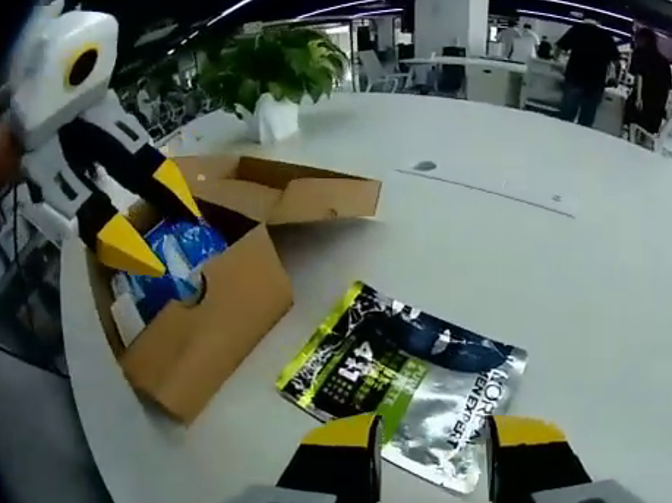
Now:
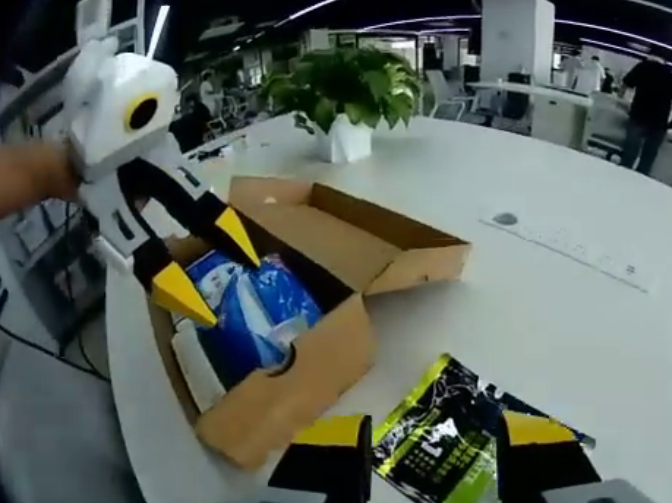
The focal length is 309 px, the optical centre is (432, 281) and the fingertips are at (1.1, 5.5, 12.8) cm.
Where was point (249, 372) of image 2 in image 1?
[165, 303]
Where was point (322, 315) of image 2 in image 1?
[229, 246]
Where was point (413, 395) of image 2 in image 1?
[327, 323]
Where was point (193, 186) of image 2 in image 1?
[132, 140]
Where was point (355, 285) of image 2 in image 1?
[259, 218]
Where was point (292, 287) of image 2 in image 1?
[213, 240]
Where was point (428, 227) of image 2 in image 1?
[340, 174]
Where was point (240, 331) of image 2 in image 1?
[165, 278]
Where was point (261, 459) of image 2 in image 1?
[192, 406]
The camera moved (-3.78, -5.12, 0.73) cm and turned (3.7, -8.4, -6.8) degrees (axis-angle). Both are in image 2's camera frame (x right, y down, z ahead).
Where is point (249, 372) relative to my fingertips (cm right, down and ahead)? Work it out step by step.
In image 1: (165, 303)
Lens distortion: too large to triangulate
Depth ≈ 19.0 cm
Right of the camera ≈ -13.3 cm
Down from the camera ≈ 6.6 cm
Offset = (right, down, depth) - fingertips = (-13.3, 6.6, 19.0) - (1.1, 5.5, 12.8) = (-14.4, 1.1, 6.2) cm
If I closed now, would that point be between the fingertips? no
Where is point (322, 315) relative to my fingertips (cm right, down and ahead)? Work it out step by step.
In image 1: (229, 246)
Lens distortion: too large to triangulate
Depth ≈ 26.3 cm
Right of the camera ≈ -9.8 cm
Down from the camera ≈ 3.0 cm
Offset = (right, down, depth) - fingertips = (-9.8, 3.0, 26.3) - (1.1, 5.5, 12.8) = (-10.9, -2.5, 13.5) cm
If I closed now, would that point be between the fingertips? no
